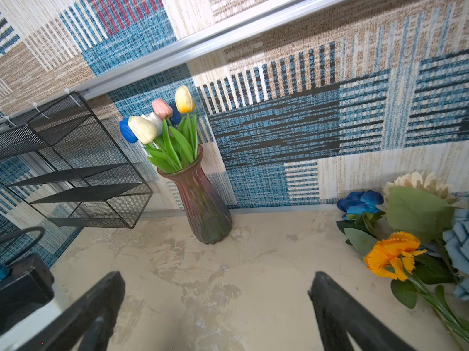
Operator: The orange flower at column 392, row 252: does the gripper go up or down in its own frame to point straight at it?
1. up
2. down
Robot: 2. down
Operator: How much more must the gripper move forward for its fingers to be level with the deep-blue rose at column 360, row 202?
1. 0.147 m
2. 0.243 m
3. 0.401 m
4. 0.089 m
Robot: 2. 0.243 m
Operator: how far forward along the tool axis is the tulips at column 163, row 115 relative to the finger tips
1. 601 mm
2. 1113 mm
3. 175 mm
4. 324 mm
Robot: 4. 324 mm
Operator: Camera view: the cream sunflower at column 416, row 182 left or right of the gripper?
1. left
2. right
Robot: 2. right
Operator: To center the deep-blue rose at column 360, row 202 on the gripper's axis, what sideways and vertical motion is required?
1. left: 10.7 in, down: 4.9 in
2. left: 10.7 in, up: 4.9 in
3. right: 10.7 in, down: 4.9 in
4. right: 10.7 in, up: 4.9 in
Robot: 3. right: 10.7 in, down: 4.9 in
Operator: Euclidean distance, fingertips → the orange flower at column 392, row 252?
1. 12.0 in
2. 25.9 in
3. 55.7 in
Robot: 1. 12.0 in
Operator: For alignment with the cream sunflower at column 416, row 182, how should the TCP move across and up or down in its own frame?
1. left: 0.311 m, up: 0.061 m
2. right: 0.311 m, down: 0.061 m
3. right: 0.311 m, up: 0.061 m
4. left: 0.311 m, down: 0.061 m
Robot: 2. right: 0.311 m, down: 0.061 m
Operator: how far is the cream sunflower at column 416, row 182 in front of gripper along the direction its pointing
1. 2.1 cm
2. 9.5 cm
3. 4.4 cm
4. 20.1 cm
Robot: 4. 20.1 cm
